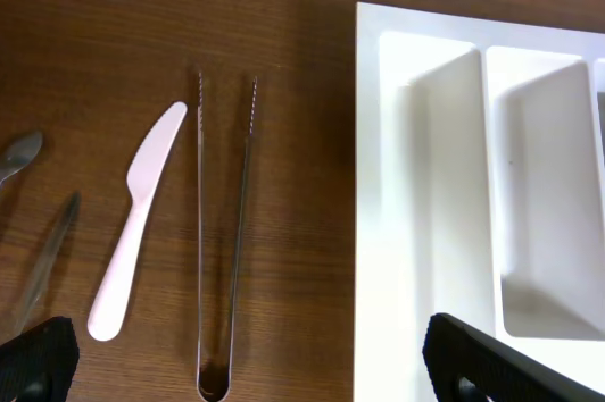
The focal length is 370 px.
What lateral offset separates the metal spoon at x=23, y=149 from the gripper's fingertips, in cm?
Left 16.0 cm.
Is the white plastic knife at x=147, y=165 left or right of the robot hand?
Left.
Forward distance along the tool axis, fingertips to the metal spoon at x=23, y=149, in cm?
17.6 cm.
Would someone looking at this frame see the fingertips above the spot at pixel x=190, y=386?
Yes.
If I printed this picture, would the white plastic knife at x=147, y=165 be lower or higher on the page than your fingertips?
Higher.
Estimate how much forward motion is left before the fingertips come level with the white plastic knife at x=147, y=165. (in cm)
17.7 cm.
